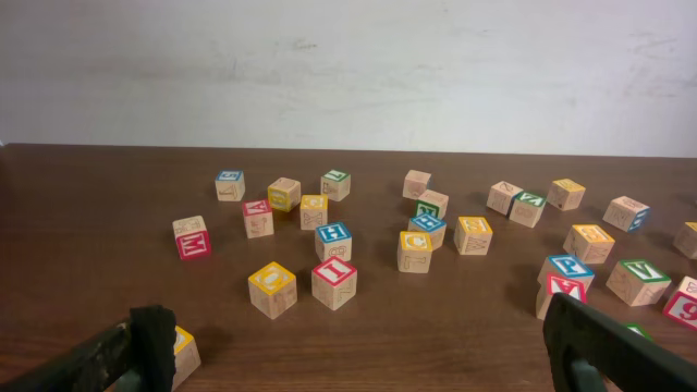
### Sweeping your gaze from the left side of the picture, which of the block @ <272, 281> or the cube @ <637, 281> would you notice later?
The cube

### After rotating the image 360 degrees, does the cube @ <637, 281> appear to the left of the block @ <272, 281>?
No

